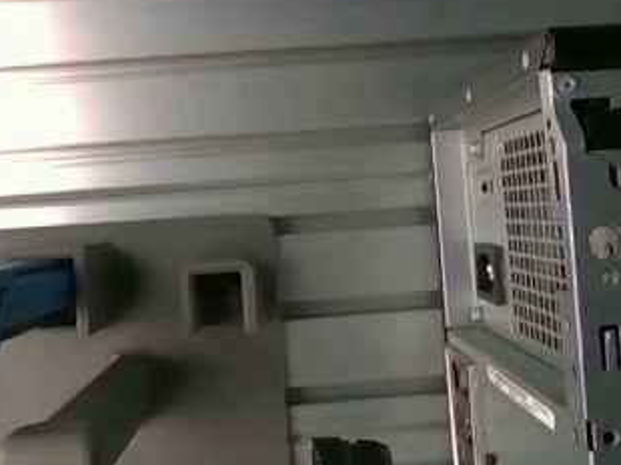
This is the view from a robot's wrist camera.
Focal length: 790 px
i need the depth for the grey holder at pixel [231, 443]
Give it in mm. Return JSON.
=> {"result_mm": 372}
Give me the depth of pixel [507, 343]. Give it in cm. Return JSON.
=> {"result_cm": 32.3}
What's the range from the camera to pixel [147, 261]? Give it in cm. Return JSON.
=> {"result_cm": 36.8}
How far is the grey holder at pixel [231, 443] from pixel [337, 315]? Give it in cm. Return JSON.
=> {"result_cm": 7.6}
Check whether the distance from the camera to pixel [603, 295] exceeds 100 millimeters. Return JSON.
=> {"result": true}
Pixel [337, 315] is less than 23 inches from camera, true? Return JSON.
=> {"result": true}
